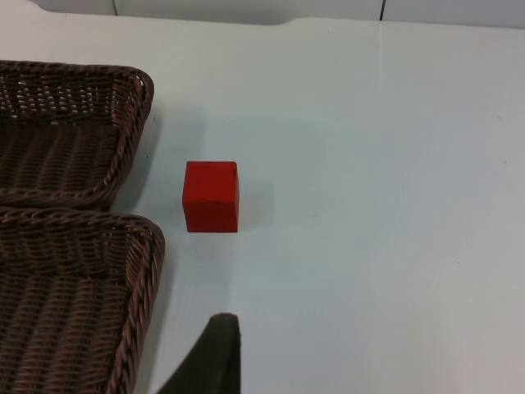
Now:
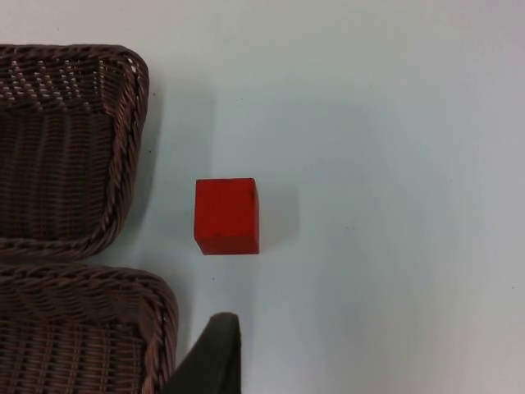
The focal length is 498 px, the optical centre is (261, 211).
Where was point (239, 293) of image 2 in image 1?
[218, 261]
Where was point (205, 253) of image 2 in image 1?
[190, 229]
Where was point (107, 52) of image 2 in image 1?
[121, 70]
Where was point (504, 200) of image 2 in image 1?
[446, 200]
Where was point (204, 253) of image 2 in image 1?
[189, 229]
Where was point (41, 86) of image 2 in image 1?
[61, 99]
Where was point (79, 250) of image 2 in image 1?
[81, 198]
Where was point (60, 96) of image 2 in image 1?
[75, 109]
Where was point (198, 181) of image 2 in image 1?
[188, 163]
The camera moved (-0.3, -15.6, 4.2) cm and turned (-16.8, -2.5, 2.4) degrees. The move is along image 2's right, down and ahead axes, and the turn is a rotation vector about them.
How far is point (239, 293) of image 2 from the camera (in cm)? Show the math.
In image 1: (218, 261)
Lens distortion: small
Corrected for the turn = (218, 261) rotated by (16.8, 2.5, -2.4) degrees = (239, 115)
Disparity in y = 115 - 293 = -178 px
Pixels from centre = 115 - 211 = -96 px
Depth = (focal length * move down - pixels from centre * move ahead) / disparity = (498 * (-15.6) - (-96) * 4.2) / (-178) = (-7768.8 - (-403.2)) / (-178) = -7365.6 / (-178) = 41.4 cm
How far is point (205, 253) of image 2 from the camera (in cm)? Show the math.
In image 1: (190, 229)
Lens distortion: small
Corrected for the turn = (190, 229) rotated by (16.8, 2.5, -2.4) degrees = (208, 83)
Disparity in y = 83 - 253 = -170 px
Pixels from centre = 83 - 211 = -128 px
Depth = (focal length * move down - pixels from centre * move ahead) / disparity = (498 * (-15.6) - (-128) * 4.2) / (-170) = (-7768.8 - (-537.6)) / (-170) = -7231.2 / (-170) = 42.5 cm
